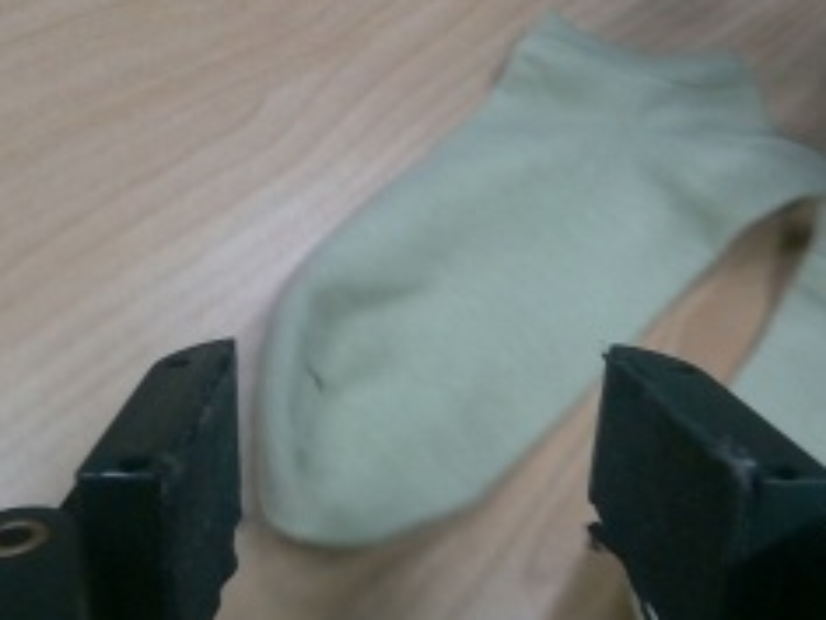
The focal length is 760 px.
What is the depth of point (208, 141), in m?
0.196
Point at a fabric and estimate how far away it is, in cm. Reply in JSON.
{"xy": [523, 250], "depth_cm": 19.3}
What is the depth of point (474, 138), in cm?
20.7
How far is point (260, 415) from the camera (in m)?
0.158
